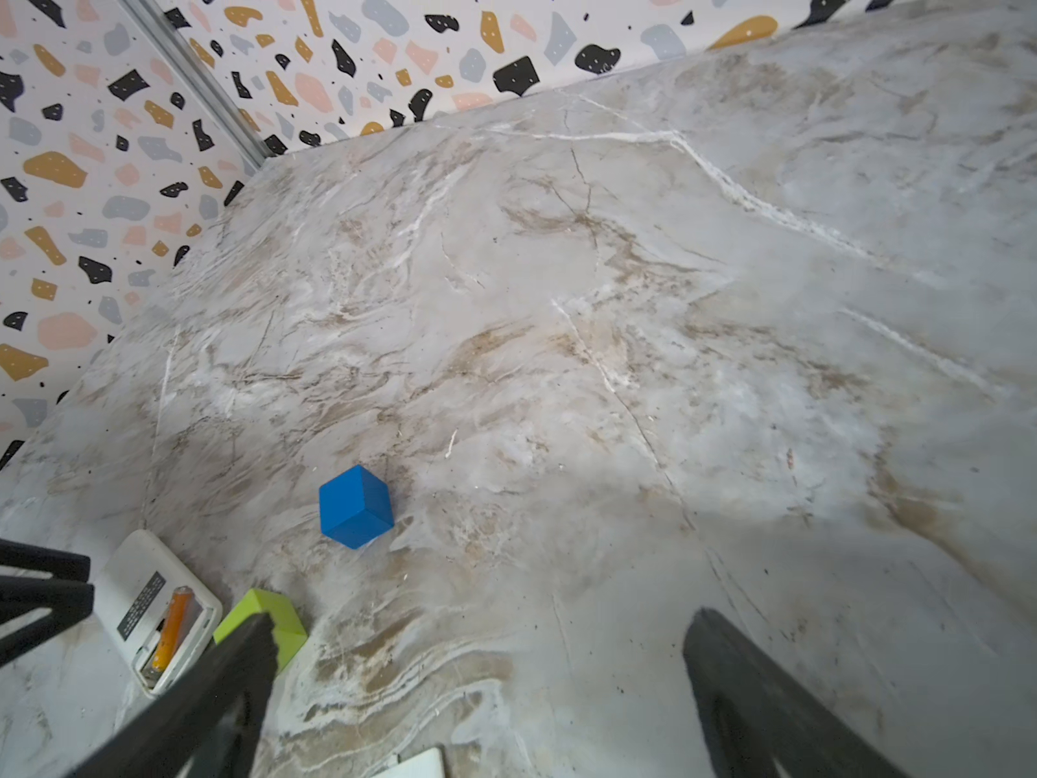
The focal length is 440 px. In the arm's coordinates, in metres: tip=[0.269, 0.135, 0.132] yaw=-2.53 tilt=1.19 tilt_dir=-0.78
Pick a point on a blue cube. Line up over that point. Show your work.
Blue cube: at (356, 511)
Going straight down, the gripper lands at: (591, 695)
Error right in the image ≈ -0.110 m
Error up in the image ≈ 0.081 m
Image right, in the arm's axes = (cos(yaw), sin(yaw)) = (cos(-2.53), sin(-2.53)) = (-0.819, -0.574)
Image up, in the arm's axes = (-sin(yaw), cos(yaw)) = (0.574, -0.819)
Move = error right · image right + error up · image up = -0.110 · (-0.819, -0.574) + 0.081 · (0.574, -0.819) = (0.137, -0.003) m
New position = tip + move = (0.269, 0.135) + (0.137, -0.003) = (0.406, 0.132) m
Distance to move = √(0.137² + (-0.003)²) = 0.137 m
Already lined up (within 0.02 m)? 0.137 ≥ 0.02, so no
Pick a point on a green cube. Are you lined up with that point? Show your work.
Green cube: at (291, 636)
Going straight down, the gripper lands at: (591, 695)
Error right in the image ≈ -0.155 m
Error up in the image ≈ 0.030 m
Image right, in the arm's axes = (cos(yaw), sin(yaw)) = (cos(-2.53), sin(-2.53)) = (-0.819, -0.574)
Image up, in the arm's axes = (-sin(yaw), cos(yaw)) = (0.574, -0.819)
Move = error right · image right + error up · image up = -0.155 · (-0.819, -0.574) + 0.030 · (0.574, -0.819) = (0.144, 0.064) m
New position = tip + move = (0.269, 0.135) + (0.144, 0.064) = (0.413, 0.199) m
Distance to move = √(0.144² + 0.064²) = 0.158 m
Lined up (within 0.02 m)? 0.158 ≥ 0.02, so no
